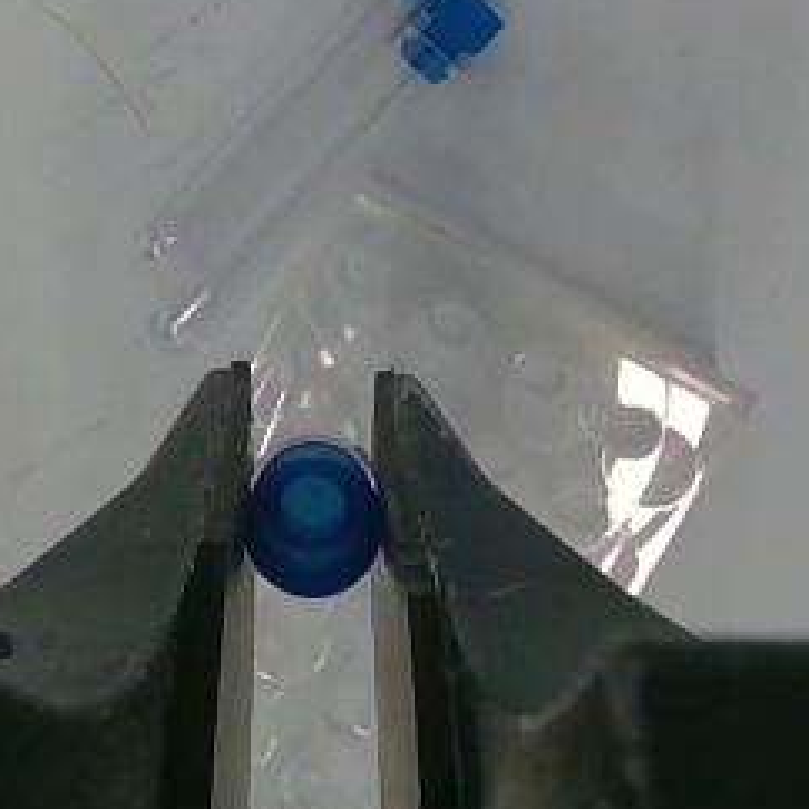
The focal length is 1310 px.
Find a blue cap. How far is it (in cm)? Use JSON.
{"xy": [315, 536], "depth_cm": 12.4}
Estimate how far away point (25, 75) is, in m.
0.252
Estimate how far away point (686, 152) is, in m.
0.237
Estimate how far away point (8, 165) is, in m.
0.253
